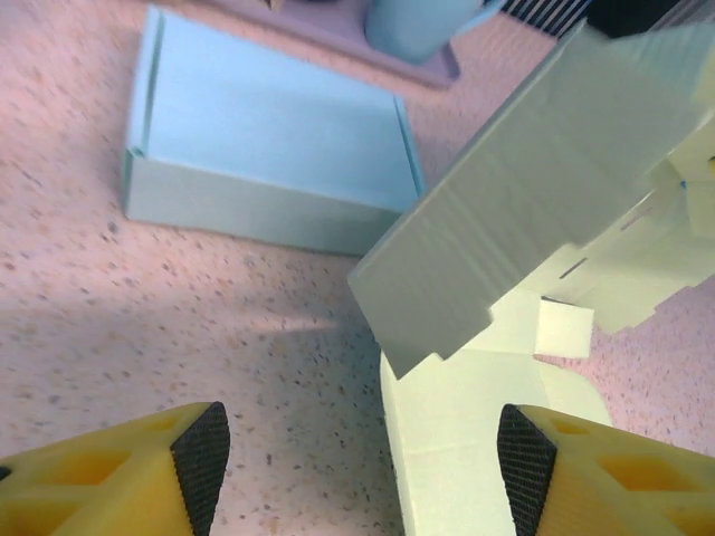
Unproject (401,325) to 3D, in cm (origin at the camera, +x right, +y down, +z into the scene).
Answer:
(1.5, 1.9, 14.3)

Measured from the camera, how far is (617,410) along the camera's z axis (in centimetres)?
30.6

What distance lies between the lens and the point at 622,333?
0.357 metres

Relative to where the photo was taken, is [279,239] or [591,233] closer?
[591,233]

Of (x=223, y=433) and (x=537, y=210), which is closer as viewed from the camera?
(x=223, y=433)

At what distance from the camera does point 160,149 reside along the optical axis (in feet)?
0.592

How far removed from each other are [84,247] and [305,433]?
12.7 cm

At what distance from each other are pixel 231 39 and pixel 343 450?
220mm

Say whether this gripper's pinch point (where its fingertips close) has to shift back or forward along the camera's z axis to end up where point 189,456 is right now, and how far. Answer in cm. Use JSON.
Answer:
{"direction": "back", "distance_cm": 1.8}

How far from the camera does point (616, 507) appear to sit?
0.178ft

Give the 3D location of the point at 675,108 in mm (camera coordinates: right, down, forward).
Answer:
(72, -36, 97)

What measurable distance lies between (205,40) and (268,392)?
7.13 inches

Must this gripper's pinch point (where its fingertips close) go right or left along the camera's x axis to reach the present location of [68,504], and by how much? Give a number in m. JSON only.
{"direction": "left", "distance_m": 0.039}

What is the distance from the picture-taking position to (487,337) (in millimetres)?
253

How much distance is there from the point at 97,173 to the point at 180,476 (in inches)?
7.21

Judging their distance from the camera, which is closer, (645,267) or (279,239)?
(279,239)

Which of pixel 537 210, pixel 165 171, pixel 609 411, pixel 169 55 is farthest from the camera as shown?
pixel 609 411

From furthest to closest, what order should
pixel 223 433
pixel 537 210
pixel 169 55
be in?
pixel 169 55 > pixel 537 210 > pixel 223 433

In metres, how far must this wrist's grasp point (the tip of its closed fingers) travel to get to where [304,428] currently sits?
0.112

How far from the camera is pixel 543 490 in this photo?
2.85 inches

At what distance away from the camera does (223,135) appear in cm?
20.0

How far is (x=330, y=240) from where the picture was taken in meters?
0.240

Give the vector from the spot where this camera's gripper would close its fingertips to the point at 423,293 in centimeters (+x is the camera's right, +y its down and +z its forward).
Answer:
(2.0, -2.6, 4.4)

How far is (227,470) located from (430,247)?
4.76 inches

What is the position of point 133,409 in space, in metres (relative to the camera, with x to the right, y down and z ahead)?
(-0.087, 0.055, 0.167)

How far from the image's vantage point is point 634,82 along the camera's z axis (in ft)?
0.330

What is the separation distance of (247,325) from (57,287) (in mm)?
79
